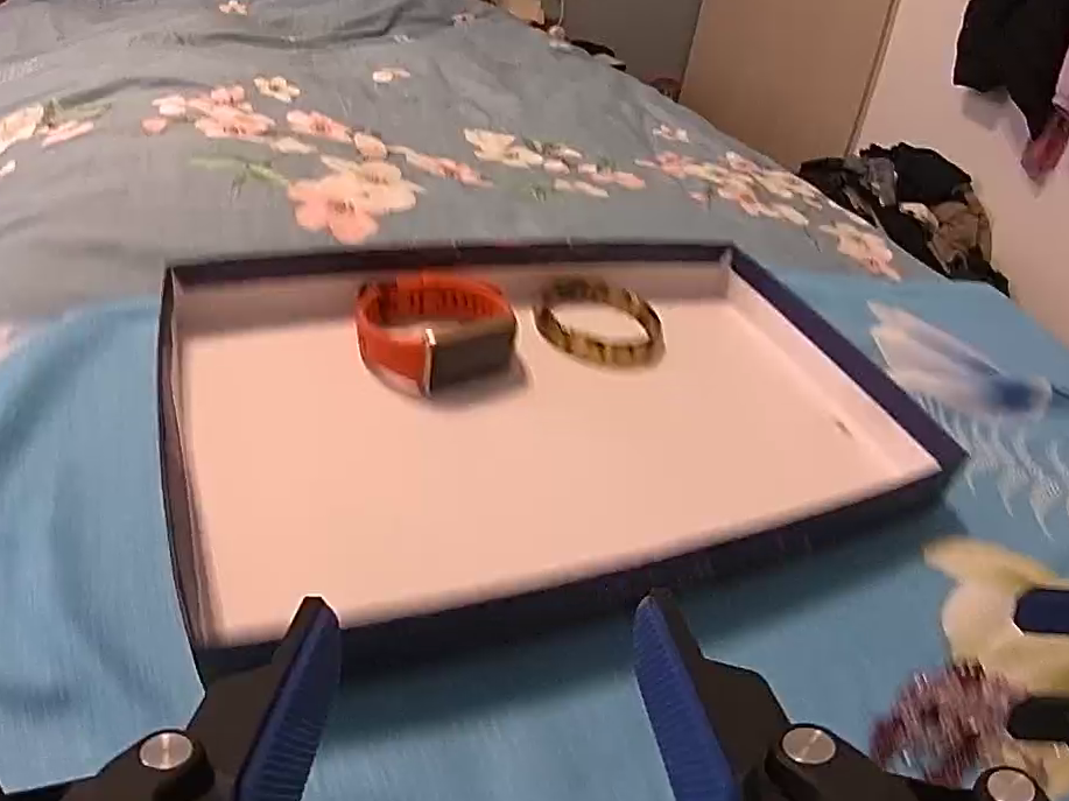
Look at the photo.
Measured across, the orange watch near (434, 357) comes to 63 mm.
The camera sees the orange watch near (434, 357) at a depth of 267 mm.
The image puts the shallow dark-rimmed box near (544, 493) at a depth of 247 mm.
